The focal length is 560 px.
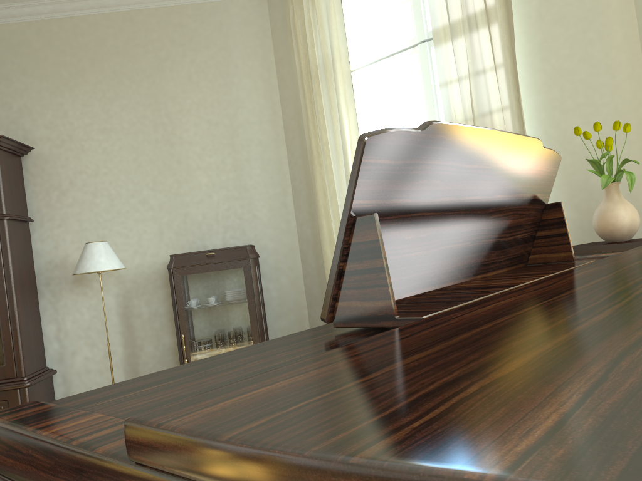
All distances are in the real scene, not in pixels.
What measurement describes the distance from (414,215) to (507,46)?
2.81 m

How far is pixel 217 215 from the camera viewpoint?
4688mm

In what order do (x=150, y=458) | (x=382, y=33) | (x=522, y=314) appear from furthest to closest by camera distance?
(x=382, y=33), (x=522, y=314), (x=150, y=458)

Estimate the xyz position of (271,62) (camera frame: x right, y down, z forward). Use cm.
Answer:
(-42, -152, 474)

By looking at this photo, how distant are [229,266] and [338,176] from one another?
3.43 feet

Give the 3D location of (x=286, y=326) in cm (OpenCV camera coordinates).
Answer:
(-29, 73, 469)

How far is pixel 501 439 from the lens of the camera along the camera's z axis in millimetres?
221

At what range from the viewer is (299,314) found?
4701 mm

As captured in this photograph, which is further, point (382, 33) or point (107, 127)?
point (107, 127)

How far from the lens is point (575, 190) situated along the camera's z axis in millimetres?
3195

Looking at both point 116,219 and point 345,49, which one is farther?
point 116,219

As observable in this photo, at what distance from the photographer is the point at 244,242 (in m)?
4.69

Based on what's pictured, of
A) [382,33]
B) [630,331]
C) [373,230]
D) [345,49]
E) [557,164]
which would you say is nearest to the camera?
[630,331]

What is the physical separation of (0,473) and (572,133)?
330 cm

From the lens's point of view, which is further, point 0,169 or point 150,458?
point 0,169

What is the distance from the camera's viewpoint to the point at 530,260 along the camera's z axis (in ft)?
4.20

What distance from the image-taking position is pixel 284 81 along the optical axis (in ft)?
15.4

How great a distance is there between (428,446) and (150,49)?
5.01 m

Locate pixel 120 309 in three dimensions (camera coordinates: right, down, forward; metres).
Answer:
(-1.67, 0.58, 4.63)

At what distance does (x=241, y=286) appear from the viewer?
414 cm

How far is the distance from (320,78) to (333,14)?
46cm

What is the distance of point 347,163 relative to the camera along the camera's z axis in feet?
13.0

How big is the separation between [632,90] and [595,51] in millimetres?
307
